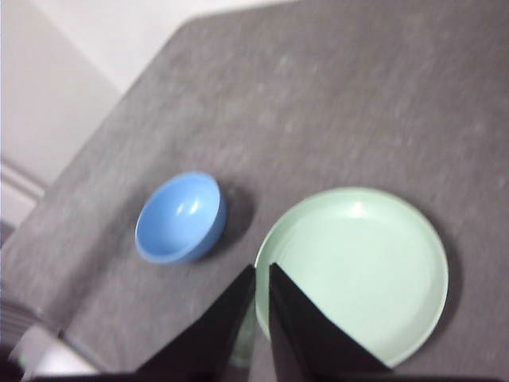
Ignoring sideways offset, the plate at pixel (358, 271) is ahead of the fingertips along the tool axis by 21.9 cm.
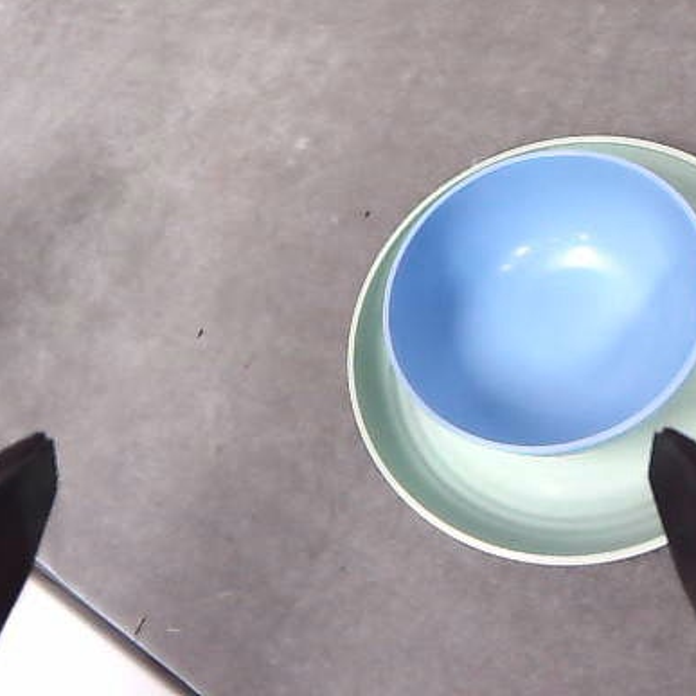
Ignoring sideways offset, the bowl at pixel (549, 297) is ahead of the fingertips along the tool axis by 25.1 cm.
